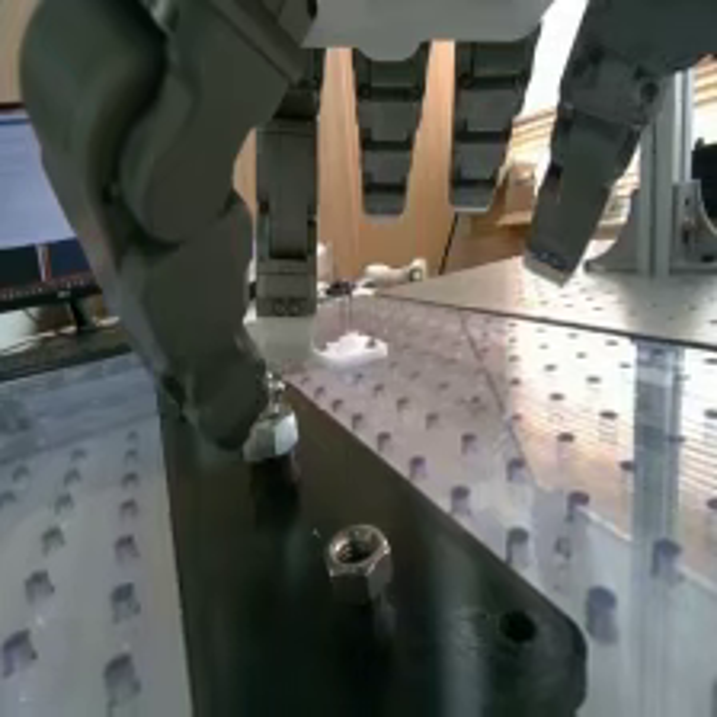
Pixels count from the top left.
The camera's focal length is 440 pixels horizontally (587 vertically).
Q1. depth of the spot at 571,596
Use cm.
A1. 9.8 centimeters

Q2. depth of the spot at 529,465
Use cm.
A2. 14.7 centimeters

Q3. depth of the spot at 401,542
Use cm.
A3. 11.2 centimeters

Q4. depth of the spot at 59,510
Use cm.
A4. 17.0 centimeters

